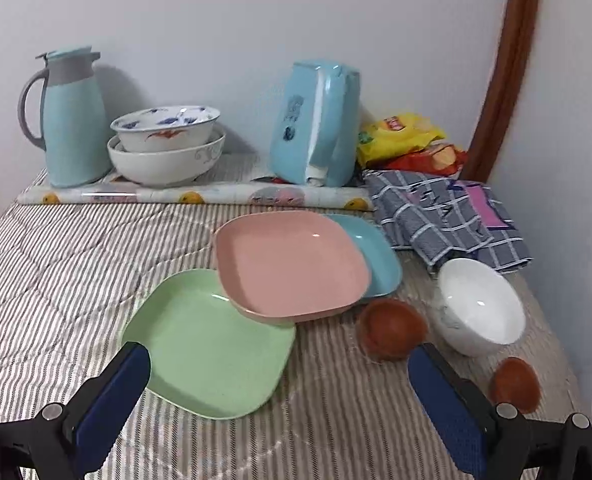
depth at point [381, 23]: 471 millimeters.
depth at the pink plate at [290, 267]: 320 millimeters.
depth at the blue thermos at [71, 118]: 371 millimeters.
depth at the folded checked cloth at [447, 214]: 446 millimeters.
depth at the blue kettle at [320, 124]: 386 millimeters.
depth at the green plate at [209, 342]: 270 millimeters.
